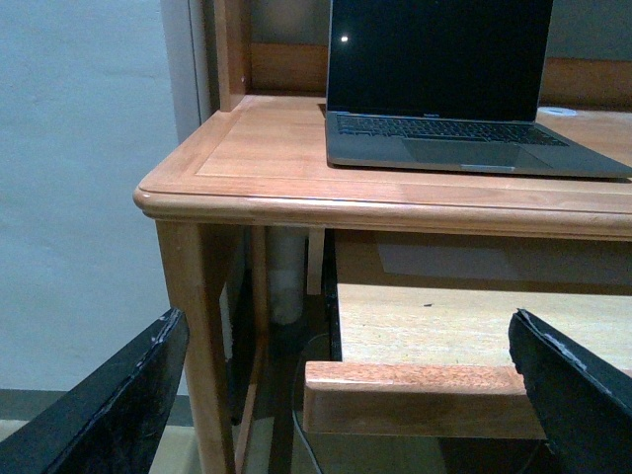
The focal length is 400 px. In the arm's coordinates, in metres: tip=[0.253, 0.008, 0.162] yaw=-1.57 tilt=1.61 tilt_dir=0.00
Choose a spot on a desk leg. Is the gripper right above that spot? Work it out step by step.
Desk leg: pixel (196, 251)
Going straight down, the gripper lands: below the picture
Error right in the picture ≈ -0.111 m
Error up in the picture ≈ 0.232 m
Picture right, in the arm's axes = (cos(yaw), sin(yaw)) = (cos(-1.57), sin(-1.57)) = (0.001, -1.000)
Picture up, in the arm's axes = (-sin(yaw), cos(yaw)) = (1.000, 0.001)
Move = error right · picture right + error up · picture up = -0.111 · (0.001, -1.000) + 0.232 · (1.000, 0.001) = (0.232, 0.111) m
Goal = tip + move = (0.253, 0.008) + (0.232, 0.111) = (0.485, 0.119) m
Length of the move = √(0.232² + 0.111²) = 0.257 m
Lined up (within 0.02 m)? 0.257 ≥ 0.02, so no
